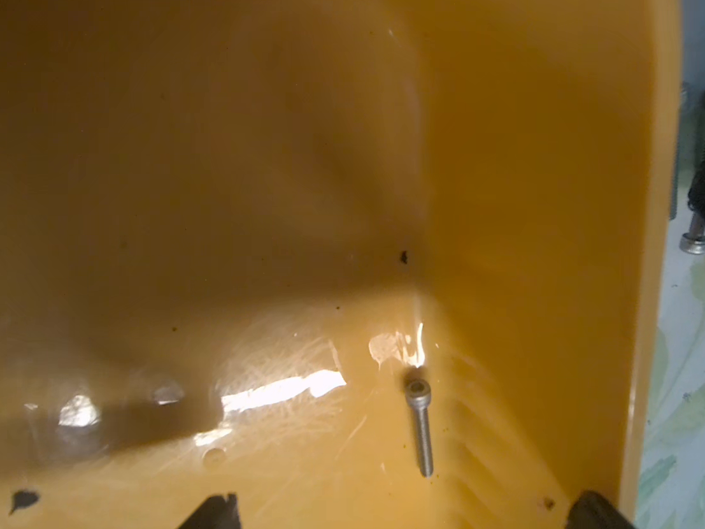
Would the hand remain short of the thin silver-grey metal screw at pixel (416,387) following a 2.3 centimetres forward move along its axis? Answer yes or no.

yes

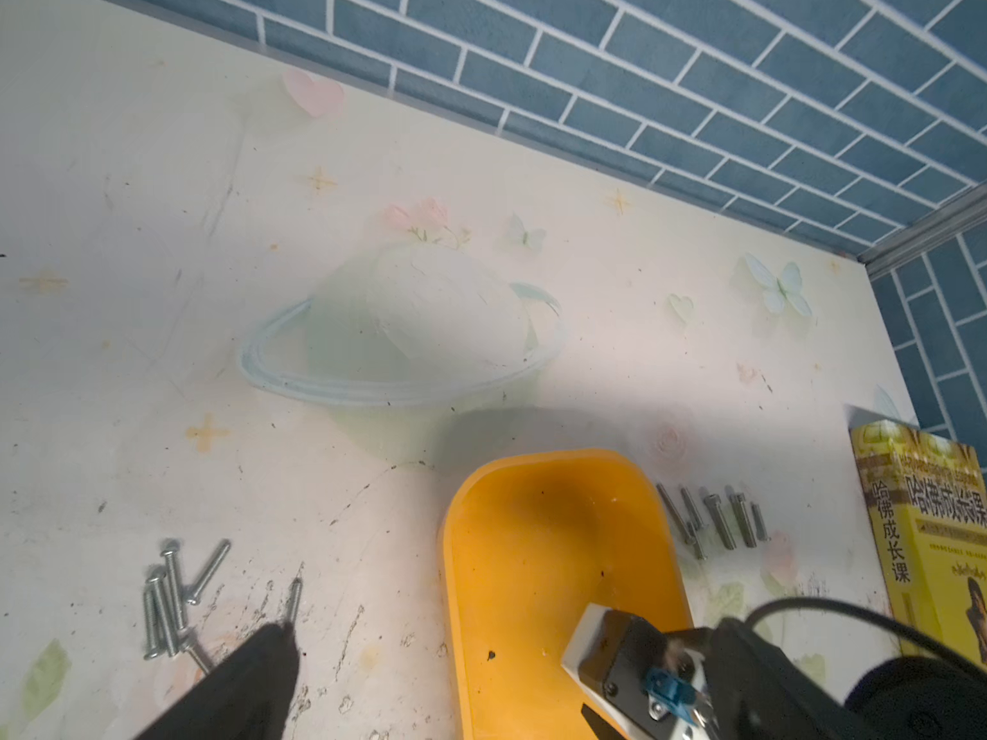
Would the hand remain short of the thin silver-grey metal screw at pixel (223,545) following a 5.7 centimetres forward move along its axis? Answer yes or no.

yes

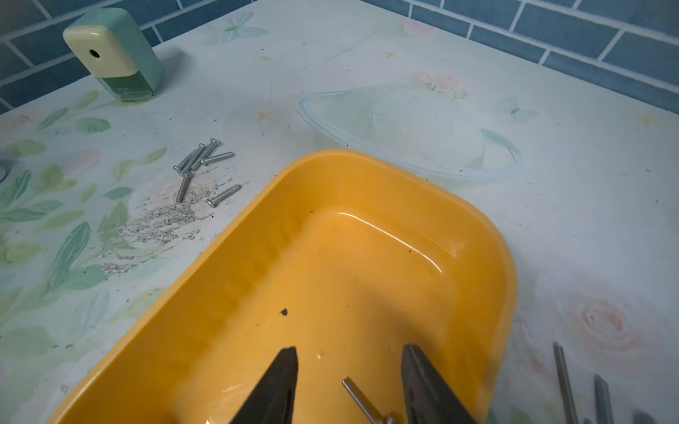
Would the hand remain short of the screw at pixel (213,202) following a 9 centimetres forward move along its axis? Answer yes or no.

yes

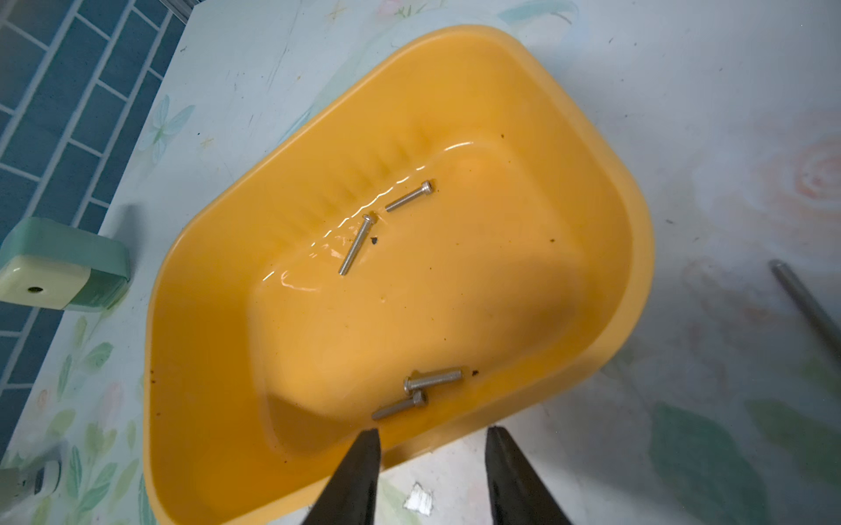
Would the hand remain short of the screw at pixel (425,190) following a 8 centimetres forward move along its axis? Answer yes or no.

yes

